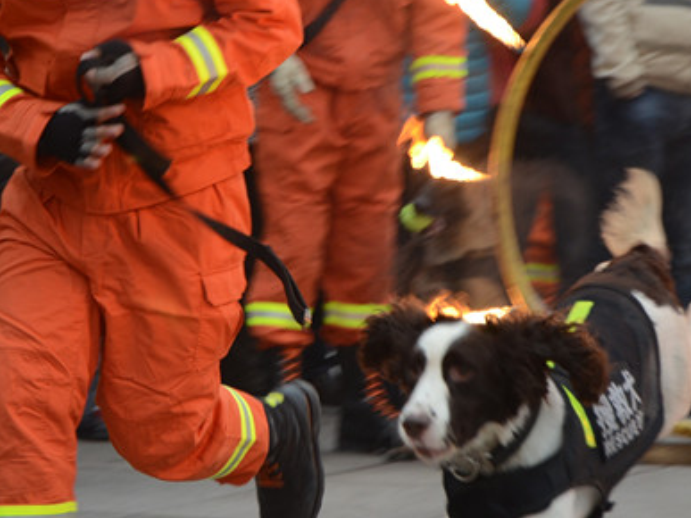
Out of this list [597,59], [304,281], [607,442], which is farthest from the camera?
[304,281]

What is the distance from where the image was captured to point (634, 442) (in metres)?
8.71

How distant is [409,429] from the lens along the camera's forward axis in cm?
797

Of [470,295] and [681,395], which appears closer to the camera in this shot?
[681,395]

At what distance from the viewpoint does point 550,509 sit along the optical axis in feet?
26.8

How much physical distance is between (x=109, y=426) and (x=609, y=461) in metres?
1.38

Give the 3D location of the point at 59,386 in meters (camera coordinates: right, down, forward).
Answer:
(-0.59, 0.26, 8.82)

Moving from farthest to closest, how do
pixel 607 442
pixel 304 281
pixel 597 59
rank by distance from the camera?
pixel 304 281
pixel 597 59
pixel 607 442

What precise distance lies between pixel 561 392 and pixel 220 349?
50.9 inches

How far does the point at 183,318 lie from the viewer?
9.19m

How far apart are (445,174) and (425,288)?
34 centimetres

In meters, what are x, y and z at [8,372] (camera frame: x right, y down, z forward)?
(-0.69, 0.23, 8.76)

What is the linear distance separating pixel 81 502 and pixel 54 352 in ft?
13.6

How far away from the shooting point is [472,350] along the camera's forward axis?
8.04 m

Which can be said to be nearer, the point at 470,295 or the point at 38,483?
the point at 38,483

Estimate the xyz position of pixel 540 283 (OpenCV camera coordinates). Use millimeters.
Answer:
(441, 55, 9654)

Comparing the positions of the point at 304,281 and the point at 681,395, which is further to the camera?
the point at 304,281

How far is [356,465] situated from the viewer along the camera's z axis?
45.9ft

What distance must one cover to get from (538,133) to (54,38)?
3.61 ft

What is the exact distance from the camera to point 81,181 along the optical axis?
9080mm

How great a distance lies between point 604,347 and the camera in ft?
28.4

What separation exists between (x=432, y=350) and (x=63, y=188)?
4.24 feet

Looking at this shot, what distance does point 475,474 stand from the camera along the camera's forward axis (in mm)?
8196
